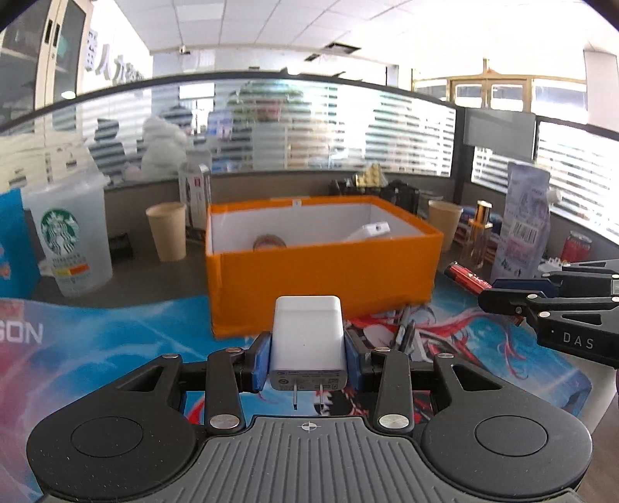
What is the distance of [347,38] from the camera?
3385mm

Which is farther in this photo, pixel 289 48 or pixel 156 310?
pixel 289 48

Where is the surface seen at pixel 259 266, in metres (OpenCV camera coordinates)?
(-0.050, 0.000, 0.280)

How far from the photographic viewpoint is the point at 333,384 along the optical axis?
0.127m

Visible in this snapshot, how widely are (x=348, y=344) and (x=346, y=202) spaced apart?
15.64 inches

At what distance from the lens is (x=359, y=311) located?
13.56 inches

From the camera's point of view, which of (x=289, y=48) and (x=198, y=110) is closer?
(x=198, y=110)

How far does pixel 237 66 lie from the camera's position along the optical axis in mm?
3943

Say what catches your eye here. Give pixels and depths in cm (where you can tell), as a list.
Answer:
- open orange box (325, 288)
- white plug-in charger (307, 342): 13.5 cm
- round roll (269, 243)
- lighter (468, 277)

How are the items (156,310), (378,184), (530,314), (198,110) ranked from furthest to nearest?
(378,184) → (198,110) → (156,310) → (530,314)

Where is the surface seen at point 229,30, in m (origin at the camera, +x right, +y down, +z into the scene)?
(-1.161, -3.389, 2.985)

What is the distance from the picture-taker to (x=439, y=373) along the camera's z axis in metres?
0.079

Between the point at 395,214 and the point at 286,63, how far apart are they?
5.180m

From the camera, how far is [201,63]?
12.062 feet

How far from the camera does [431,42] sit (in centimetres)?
302.2

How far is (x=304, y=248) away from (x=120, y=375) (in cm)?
23.8

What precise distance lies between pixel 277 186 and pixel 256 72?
25.6 centimetres

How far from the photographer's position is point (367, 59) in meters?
4.406
